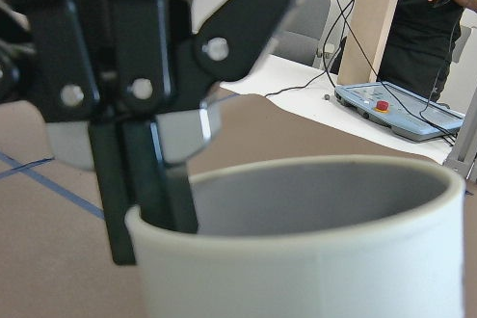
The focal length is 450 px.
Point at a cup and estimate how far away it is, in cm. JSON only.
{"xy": [315, 280], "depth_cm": 9.5}
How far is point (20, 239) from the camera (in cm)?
37.5
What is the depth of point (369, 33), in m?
1.230
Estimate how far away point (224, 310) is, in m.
0.099
